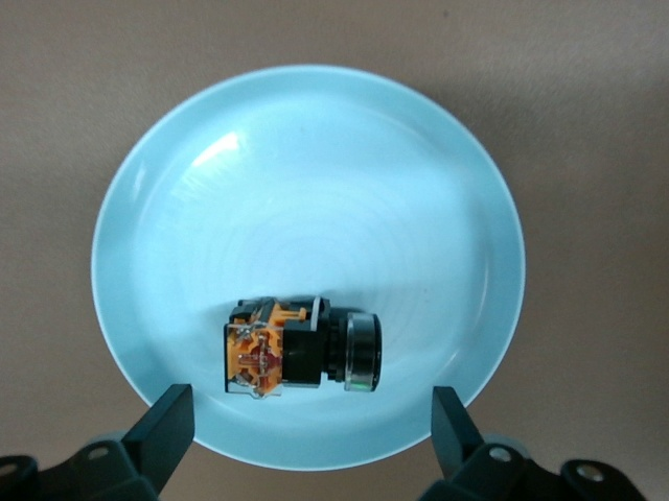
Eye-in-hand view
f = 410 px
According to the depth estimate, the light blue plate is 17.8 cm from the camera.
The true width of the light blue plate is 18.3 cm.
